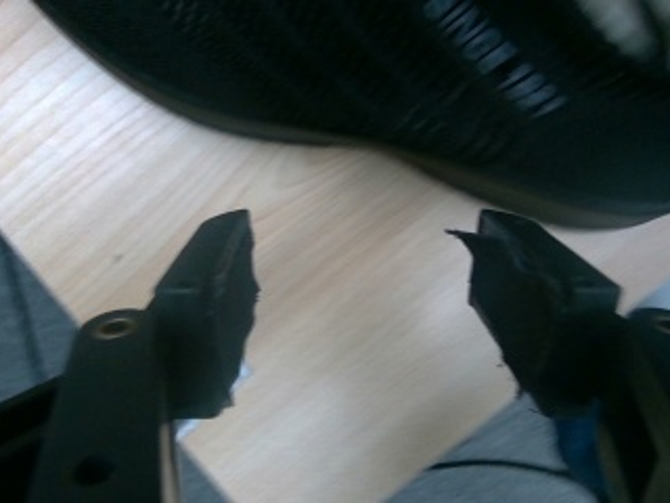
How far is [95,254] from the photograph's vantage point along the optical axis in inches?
7.16

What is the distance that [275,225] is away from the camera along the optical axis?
0.183 meters

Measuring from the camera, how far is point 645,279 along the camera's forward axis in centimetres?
18.8

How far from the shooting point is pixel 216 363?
0.079 meters

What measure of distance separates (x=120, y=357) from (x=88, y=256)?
133 millimetres

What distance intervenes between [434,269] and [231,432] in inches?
4.23

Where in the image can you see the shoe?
(432, 95)

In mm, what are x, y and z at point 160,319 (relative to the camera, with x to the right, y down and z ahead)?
(-29, 11, 76)

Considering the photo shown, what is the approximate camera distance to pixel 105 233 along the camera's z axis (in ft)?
0.596

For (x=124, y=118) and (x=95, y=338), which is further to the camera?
(x=124, y=118)

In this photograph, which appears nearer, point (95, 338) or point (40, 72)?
point (95, 338)

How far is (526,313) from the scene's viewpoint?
0.281 feet

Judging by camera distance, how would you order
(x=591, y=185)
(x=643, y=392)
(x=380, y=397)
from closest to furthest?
(x=643, y=392)
(x=591, y=185)
(x=380, y=397)

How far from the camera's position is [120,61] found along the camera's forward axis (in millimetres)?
170

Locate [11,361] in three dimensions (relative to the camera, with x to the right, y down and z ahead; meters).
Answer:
(-0.553, 0.188, 0.765)

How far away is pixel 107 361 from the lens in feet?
0.219

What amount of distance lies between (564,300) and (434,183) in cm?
11.3

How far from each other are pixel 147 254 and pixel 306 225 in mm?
65
